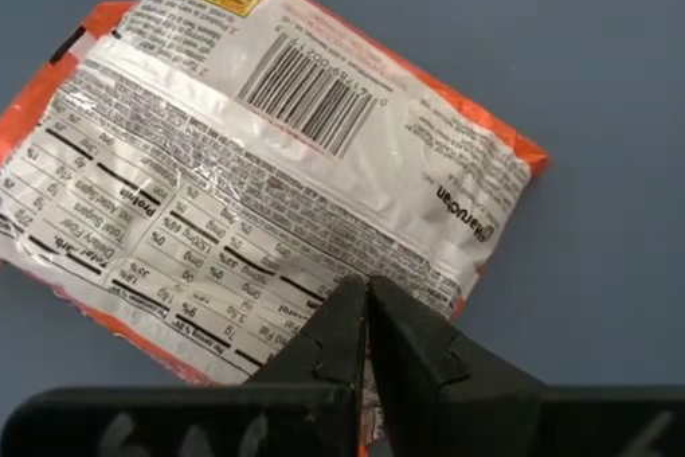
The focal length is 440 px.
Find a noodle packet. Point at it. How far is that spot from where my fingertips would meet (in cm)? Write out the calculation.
Where the fingertips would meet: at (366, 295), depth ≈ 11.0 cm
Noodle packet: at (255, 187), depth ≈ 10.3 cm
Ahead = object depth − fingertip depth = 10.3 − 11.0 = -0.7 cm
Right of the fingertips ≈ -2.7 cm
Down from the fingertips ≈ -2.7 cm
Total distance = √(ahead² + right² + down²) = √((-0.7)² + (-2.7)² + (-2.7)²) = 3.9 cm
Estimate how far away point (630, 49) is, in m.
0.148
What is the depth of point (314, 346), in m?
0.069
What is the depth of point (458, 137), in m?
0.117
